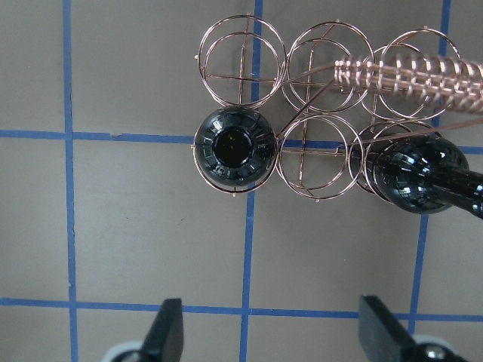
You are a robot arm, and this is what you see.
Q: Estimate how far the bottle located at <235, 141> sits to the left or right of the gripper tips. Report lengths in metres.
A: 0.016 metres left, more or less.
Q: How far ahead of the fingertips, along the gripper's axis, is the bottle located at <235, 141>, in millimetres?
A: The bottle located at <235, 141> is 55 millimetres ahead.
